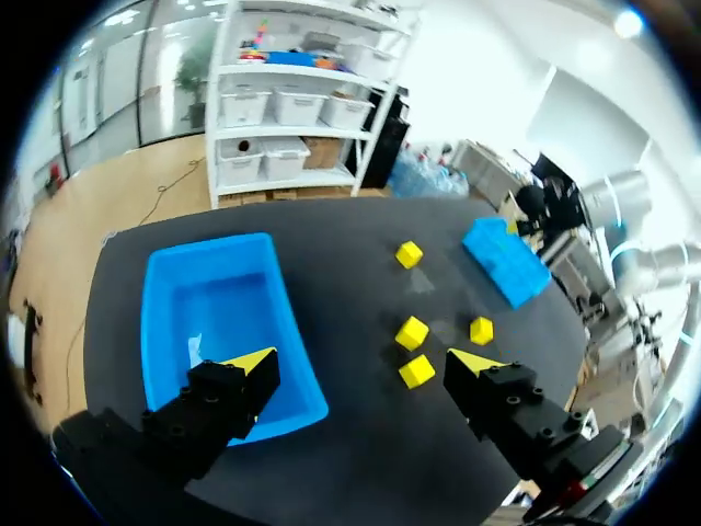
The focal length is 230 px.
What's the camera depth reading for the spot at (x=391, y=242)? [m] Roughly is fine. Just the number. 0.45
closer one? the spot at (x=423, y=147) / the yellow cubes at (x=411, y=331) yellow cubes at (x=411, y=331)
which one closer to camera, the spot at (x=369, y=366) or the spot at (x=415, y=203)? spot at (x=369, y=366)
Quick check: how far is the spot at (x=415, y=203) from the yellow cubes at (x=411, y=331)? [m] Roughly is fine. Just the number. 0.40
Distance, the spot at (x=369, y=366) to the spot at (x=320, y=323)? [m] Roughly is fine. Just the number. 0.09
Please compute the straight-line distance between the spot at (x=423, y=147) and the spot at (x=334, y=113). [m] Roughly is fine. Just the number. 1.20
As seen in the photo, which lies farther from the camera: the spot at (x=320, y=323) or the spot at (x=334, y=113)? spot at (x=334, y=113)
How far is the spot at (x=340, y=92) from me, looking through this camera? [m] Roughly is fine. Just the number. 1.24
